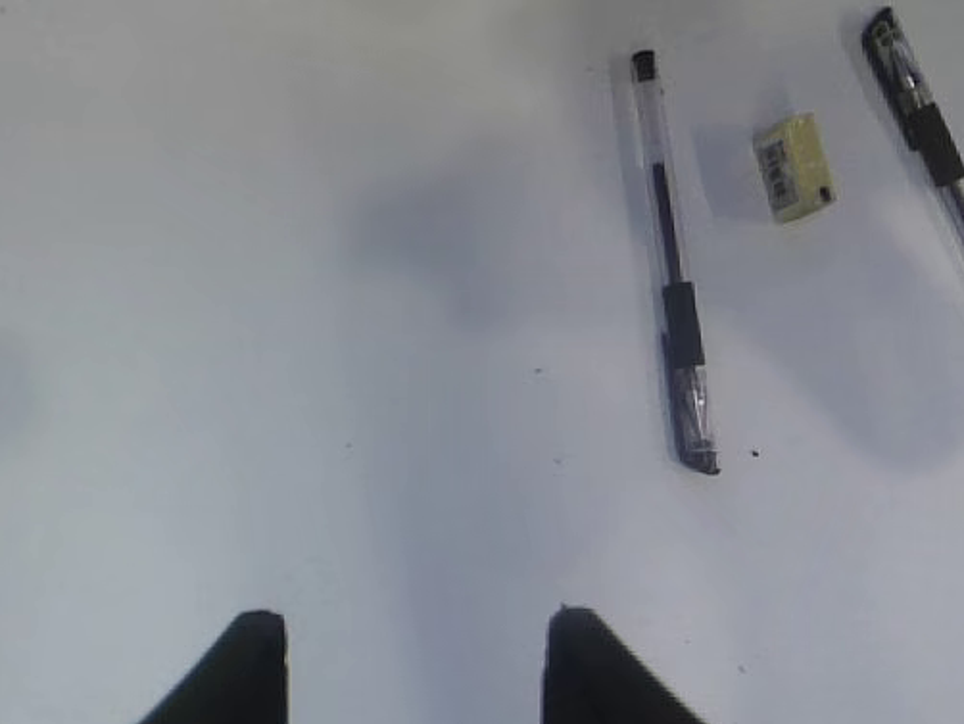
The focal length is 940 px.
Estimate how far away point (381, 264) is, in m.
0.324
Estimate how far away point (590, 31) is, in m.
0.338
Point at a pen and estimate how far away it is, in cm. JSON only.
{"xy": [682, 337], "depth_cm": 33.2}
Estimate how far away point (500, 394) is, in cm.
32.8
